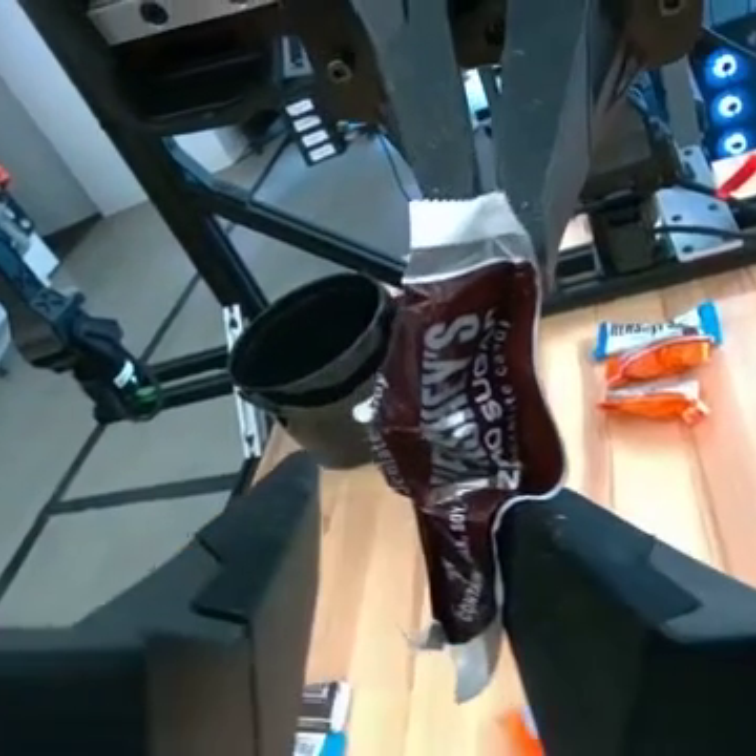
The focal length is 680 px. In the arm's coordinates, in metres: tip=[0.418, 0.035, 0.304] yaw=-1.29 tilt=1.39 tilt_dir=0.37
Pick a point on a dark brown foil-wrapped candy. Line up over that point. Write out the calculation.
Dark brown foil-wrapped candy: pixel (473, 429)
Spot straight below the gripper: (417, 489)
Offset right in the image ≈ 0.013 m
Offset up in the image ≈ -0.006 m (measured in the arm's xy plane; from this camera angle, the point appears above the landing spot)
Image right, in the arm's axes = (cos(yaw), sin(yaw)) = (cos(-1.29), sin(-1.29)) = (0.277, -0.961)
Image up, in the arm's axes = (-sin(yaw), cos(yaw)) = (0.961, 0.277)
Move = offset right · image right + offset up · image up = 0.013 · (0.277, -0.961) + (-0.006) · (0.961, 0.277) = (-0.002, -0.014) m
New position = tip + move = (0.418, 0.035) + (-0.002, -0.014) = (0.416, 0.021) m
Length of the move = √((-0.002)² + (-0.014)²) = 0.014 m
Lined up before moving (within 0.02 m)? 0.014 < 0.02, so yes
